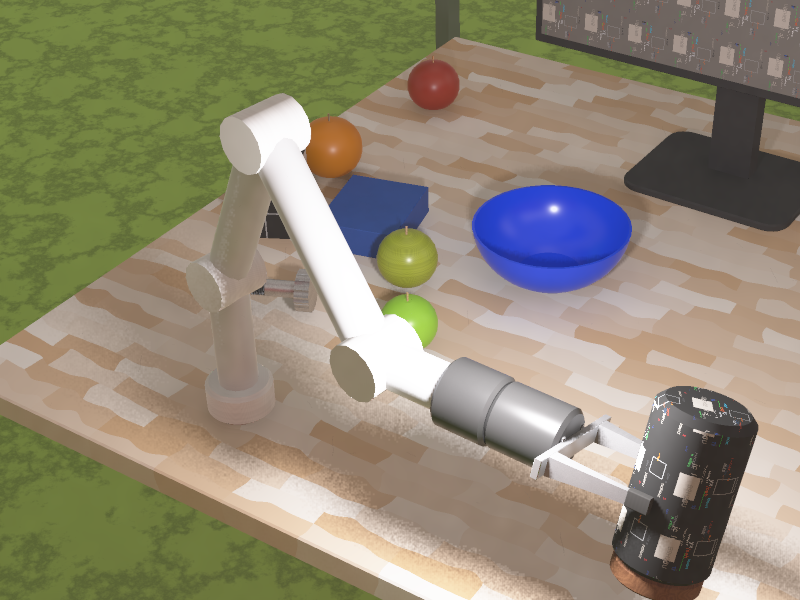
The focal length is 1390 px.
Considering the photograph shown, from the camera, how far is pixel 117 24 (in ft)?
13.11

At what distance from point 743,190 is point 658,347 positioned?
344 mm

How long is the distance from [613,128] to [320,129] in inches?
16.35

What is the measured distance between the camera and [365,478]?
132.6 cm

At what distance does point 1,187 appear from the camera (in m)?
3.24

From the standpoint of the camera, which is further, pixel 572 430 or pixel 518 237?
pixel 518 237

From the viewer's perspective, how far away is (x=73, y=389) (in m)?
1.45

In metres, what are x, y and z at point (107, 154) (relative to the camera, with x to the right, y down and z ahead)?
(-0.708, -0.352, 3.355)

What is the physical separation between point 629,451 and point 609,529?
205 mm

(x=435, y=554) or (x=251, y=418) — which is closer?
(x=435, y=554)

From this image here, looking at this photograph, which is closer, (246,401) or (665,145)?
(246,401)

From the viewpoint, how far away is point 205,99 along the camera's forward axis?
3585 mm

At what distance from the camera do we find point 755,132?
5.636 ft

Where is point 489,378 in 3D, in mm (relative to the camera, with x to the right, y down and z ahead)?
(69, 61, 1075)

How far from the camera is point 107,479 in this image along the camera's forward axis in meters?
2.39

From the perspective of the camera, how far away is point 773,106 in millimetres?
3467

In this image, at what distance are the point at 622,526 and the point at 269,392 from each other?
482 mm
